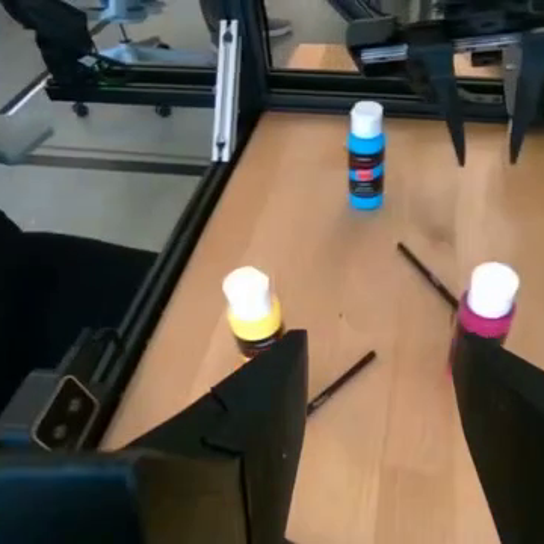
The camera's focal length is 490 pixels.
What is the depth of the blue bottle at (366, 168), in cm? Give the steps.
Actual size ≈ 10.0 cm
Opposite edges: (366, 102), (366, 209)
Size in the image = 209 − 102 = 107 px
Depth = focal length × actual size ÷ size in the image = 490 × 10.0 ÷ 107 = 45.8 cm
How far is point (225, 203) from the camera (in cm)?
49.5
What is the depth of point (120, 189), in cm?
191.5
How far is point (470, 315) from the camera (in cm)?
29.8
